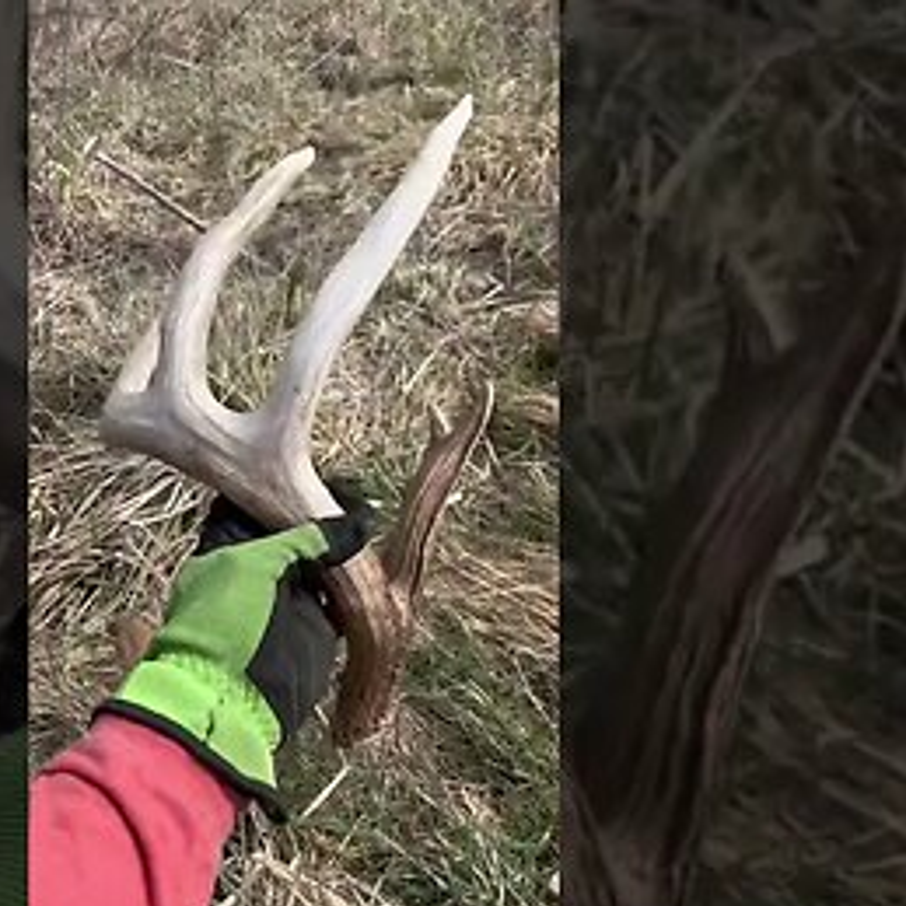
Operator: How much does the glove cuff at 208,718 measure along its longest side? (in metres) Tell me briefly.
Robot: close to 0.10 m
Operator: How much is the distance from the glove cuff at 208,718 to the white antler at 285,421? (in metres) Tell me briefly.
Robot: I'd say 0.22 m.
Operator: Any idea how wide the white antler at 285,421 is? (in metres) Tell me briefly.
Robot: Approximately 0.21 m.
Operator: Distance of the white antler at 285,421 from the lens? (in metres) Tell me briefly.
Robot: About 1.84 m from the camera.
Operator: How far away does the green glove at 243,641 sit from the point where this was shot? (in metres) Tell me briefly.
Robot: Roughly 1.71 m from the viewpoint.
